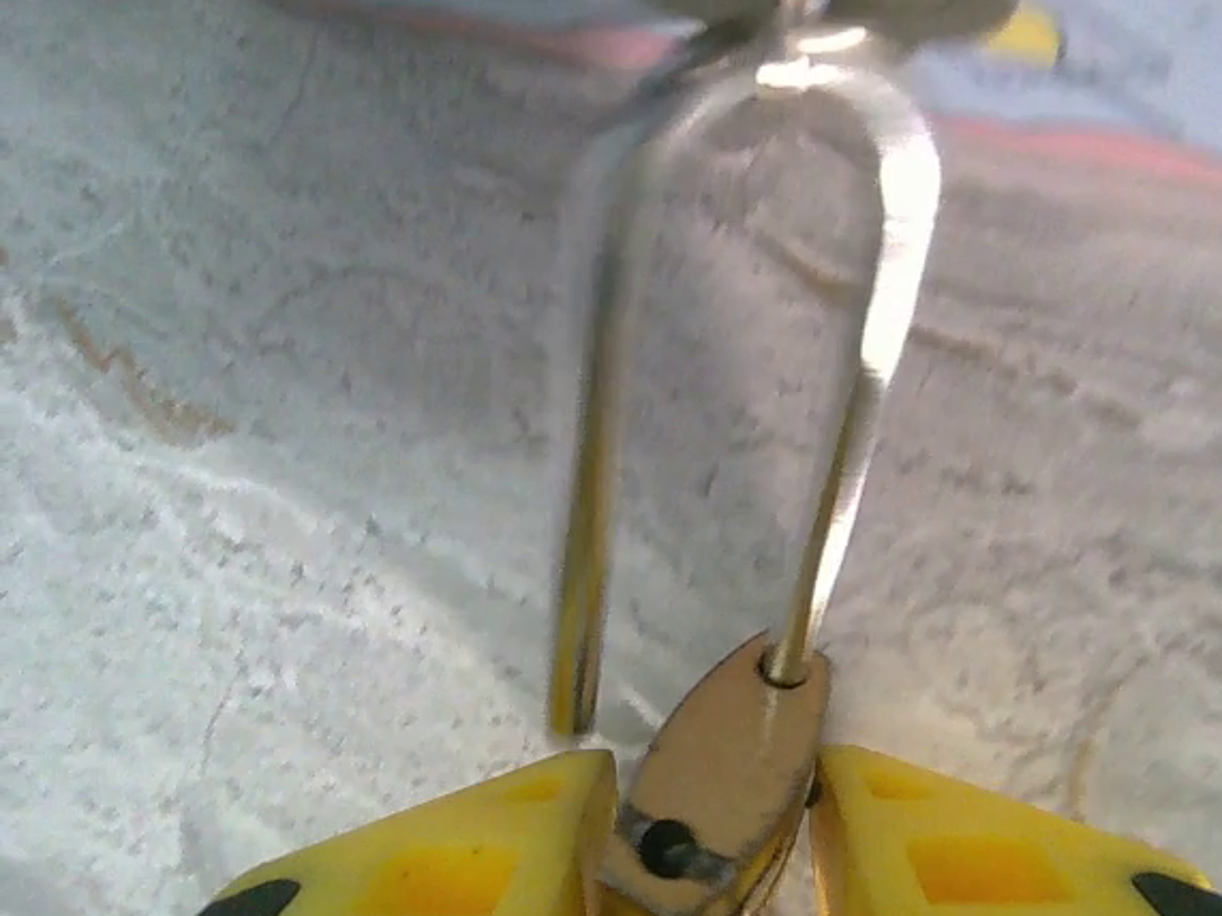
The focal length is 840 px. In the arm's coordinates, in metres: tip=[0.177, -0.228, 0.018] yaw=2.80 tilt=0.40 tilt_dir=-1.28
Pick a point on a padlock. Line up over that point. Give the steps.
Padlock: at (728, 769)
Where the gripper would land: (707, 794)
Gap right in the image ≈ 0.005 m
Gap up in the image ≈ 0.008 m
Image right, in the arm's axes = (cos(yaw), sin(yaw)) = (cos(2.80), sin(2.80)) = (-0.942, 0.335)
Image up, in the arm's axes = (-sin(yaw), cos(yaw)) = (-0.335, -0.942)
Move = gap right × image right + gap up × image up = 0.005 × (-0.942, 0.335) + 0.008 × (-0.335, -0.942) = (-0.007, -0.006) m
Target = tip + move = (0.177, -0.228) + (-0.007, -0.006) = (0.170, -0.234) m
Length of the move = √((-0.007)² + (-0.006)²) = 0.009 m
Already lined up (within 0.02 m)? 0.009 < 0.02, so yes
